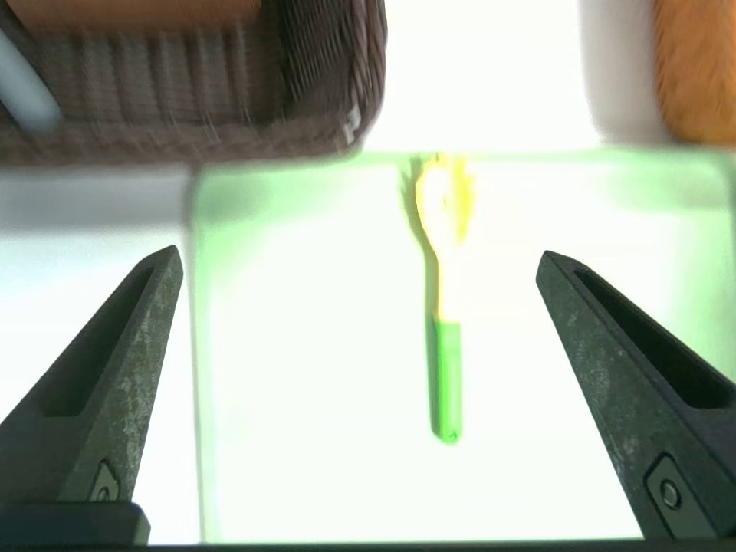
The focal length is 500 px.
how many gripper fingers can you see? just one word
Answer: two
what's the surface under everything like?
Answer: it's a bright white surface, like a tabletop.
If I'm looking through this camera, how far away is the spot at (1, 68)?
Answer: 23.9 cm.
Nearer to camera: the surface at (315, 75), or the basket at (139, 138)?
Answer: The basket at (139, 138).
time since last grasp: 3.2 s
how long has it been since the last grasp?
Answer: it's been 3.2 s since the last grasp.
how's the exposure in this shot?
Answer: very bright and overexposed
